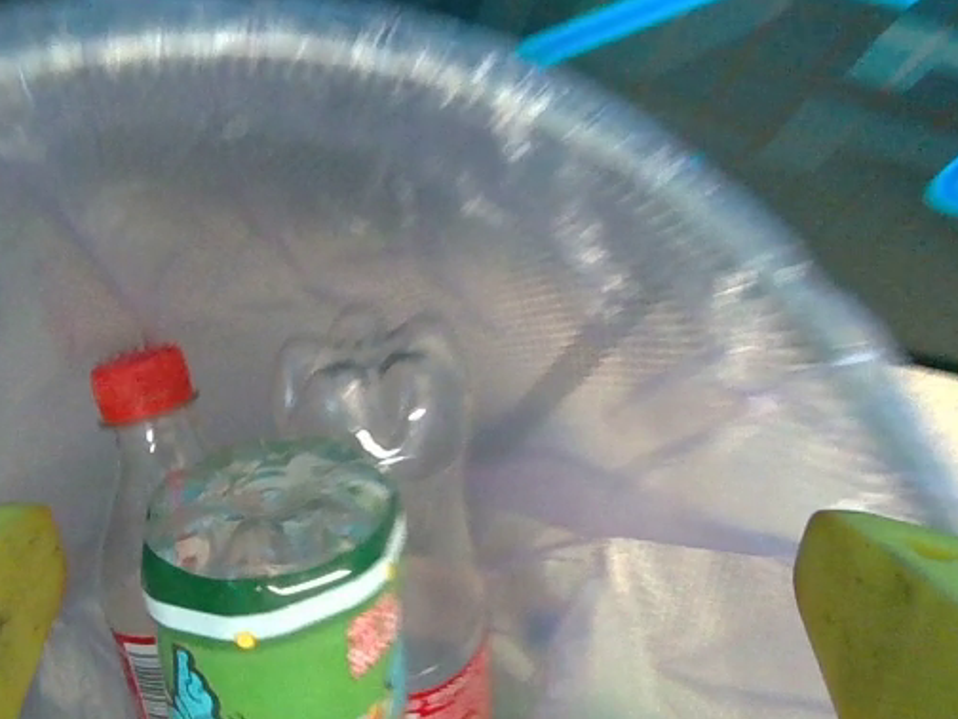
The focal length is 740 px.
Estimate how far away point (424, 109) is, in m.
0.178
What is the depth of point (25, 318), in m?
0.204
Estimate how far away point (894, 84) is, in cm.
35.5
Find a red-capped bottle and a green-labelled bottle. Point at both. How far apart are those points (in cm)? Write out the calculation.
Red-capped bottle: pixel (141, 394), depth ≈ 23.0 cm
Green-labelled bottle: pixel (274, 584), depth ≈ 15.5 cm
Offset in the image plane ≈ 6.2 cm
Depth offset = 23.0 - 15.5 = 7.5 cm
Distance = √(offset in the image plane² + depth offset²) = √(6.2² + 7.5²) = 9.7 cm
